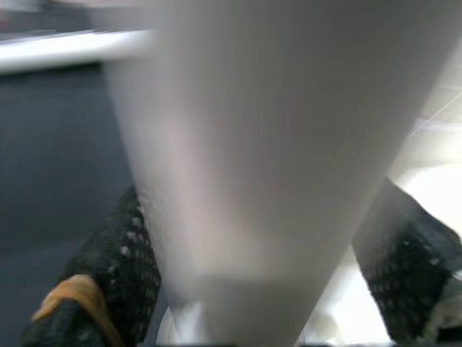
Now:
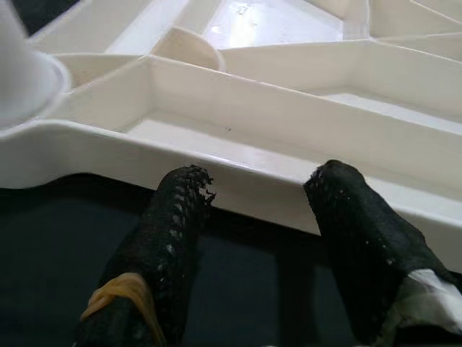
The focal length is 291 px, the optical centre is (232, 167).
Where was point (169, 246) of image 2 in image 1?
on the gripper
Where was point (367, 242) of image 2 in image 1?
on the gripper
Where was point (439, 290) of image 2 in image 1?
out of view
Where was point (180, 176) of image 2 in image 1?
on the gripper
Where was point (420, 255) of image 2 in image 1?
on the gripper
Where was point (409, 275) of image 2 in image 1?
on the gripper
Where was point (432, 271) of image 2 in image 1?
on the gripper
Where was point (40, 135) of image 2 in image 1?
out of view
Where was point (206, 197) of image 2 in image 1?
on the gripper
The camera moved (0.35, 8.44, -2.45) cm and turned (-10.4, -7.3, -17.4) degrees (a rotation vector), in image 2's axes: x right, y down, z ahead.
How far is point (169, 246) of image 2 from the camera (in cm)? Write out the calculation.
Same point in image 1: it moves with the camera, so can't triangulate
Depth by eye ≈ 6.2 cm
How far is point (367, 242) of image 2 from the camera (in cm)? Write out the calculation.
Same point in image 1: it moves with the camera, so can't triangulate
Depth by eye ≈ 6.3 cm
